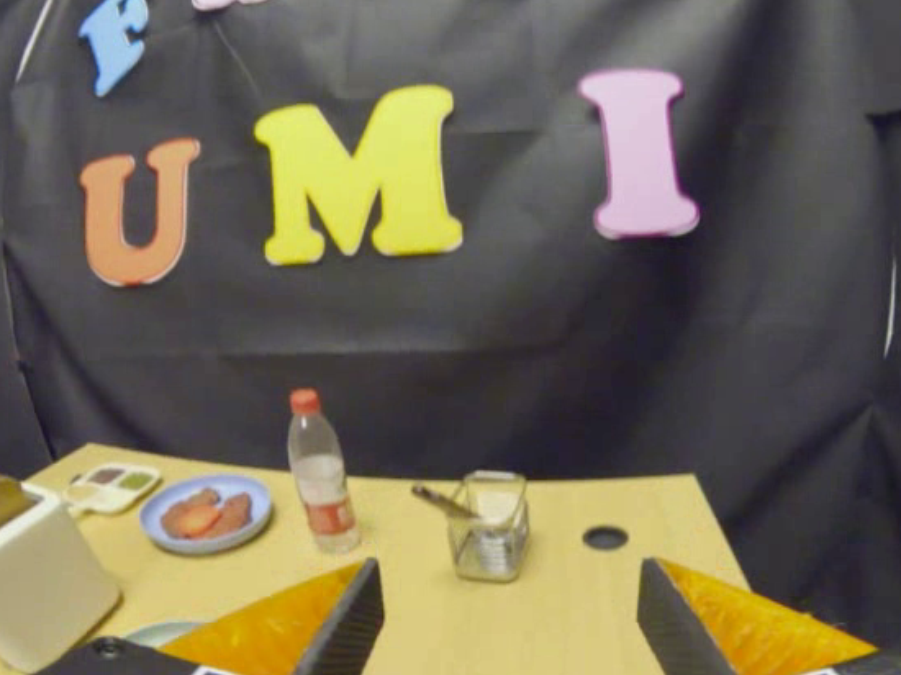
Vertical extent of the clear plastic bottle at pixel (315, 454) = 218 millimetres
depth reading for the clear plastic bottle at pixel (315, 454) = 544 millimetres
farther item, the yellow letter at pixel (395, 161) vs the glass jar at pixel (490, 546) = The yellow letter
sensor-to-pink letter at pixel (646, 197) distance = 778 millimetres
